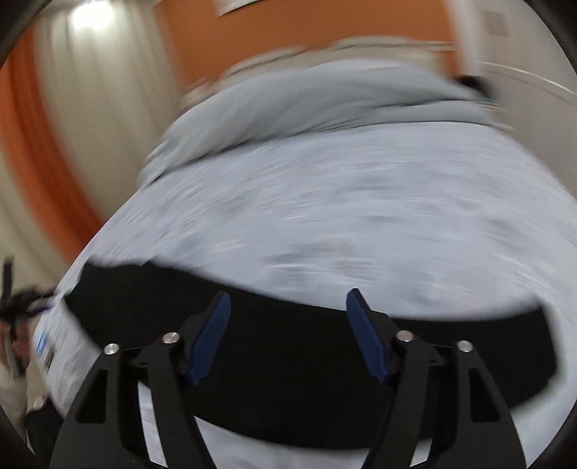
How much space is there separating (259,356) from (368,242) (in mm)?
211

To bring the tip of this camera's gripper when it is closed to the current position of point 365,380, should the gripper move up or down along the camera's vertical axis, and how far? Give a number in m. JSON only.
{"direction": "down", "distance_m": 0.102}

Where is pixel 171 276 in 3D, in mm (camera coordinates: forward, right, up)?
(354, -206, -75)

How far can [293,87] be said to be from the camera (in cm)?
66.4

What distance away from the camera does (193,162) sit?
90.9 centimetres

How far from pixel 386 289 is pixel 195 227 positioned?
41.0 cm

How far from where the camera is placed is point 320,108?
69.6 centimetres

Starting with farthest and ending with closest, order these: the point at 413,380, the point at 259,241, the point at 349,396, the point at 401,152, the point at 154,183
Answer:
the point at 154,183 → the point at 401,152 → the point at 259,241 → the point at 349,396 → the point at 413,380

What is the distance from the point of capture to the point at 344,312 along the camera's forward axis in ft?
0.762

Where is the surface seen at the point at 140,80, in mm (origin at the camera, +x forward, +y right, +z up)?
(1275, -1299, 1361)

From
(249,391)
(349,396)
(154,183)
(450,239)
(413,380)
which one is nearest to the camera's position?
(413,380)

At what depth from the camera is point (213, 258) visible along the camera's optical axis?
373 mm

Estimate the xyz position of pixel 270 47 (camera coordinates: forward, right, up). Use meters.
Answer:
(1.365, -0.139, 1.562)

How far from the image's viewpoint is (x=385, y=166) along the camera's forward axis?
449 mm

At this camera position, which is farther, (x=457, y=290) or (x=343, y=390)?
(x=457, y=290)

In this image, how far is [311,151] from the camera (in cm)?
61.1

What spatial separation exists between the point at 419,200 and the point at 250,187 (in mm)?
383

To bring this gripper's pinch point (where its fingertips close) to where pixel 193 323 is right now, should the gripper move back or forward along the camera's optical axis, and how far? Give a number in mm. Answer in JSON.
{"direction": "back", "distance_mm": 42}

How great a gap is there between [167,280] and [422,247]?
41.2 cm

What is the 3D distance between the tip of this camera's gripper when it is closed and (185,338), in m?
0.068

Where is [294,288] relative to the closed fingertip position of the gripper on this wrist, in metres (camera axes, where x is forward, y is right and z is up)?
(0.153, 0.009, -0.032)

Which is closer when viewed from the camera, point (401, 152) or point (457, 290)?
point (457, 290)

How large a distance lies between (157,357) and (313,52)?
5.966 ft

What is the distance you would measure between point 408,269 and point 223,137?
0.818 meters

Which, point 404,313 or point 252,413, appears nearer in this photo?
point 252,413

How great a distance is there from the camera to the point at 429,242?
268mm

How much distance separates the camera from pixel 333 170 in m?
0.489
